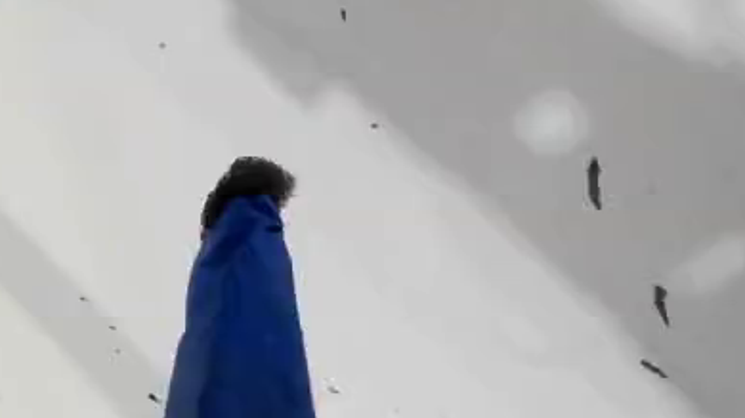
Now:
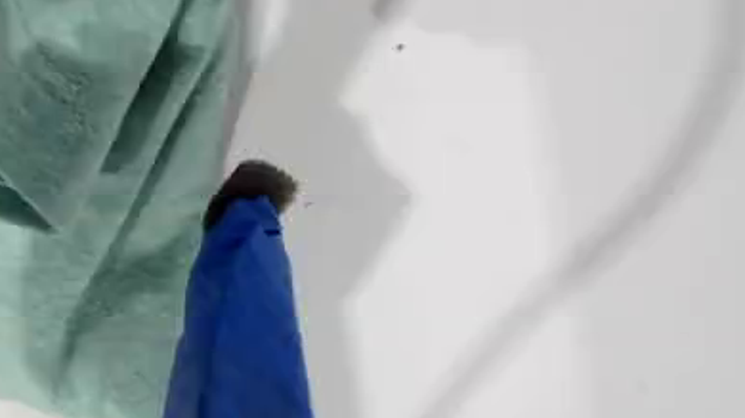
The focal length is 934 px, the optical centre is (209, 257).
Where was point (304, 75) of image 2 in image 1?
out of view
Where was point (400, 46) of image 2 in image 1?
out of view
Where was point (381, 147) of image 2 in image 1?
out of view
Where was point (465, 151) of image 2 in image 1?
out of view
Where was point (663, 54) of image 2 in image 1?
out of view
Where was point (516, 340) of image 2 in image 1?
out of view
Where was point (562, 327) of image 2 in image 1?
out of view
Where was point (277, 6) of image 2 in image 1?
out of view
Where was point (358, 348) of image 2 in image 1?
out of view
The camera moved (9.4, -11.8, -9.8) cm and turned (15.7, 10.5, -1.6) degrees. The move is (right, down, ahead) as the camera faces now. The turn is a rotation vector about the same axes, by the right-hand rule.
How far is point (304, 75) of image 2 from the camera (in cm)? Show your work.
Match in image 1: out of view, so can't triangulate
Estimated depth ≈ 22.0 cm
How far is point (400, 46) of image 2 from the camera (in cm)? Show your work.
Match in image 1: out of view, so can't triangulate
Estimated depth ≈ 21.3 cm
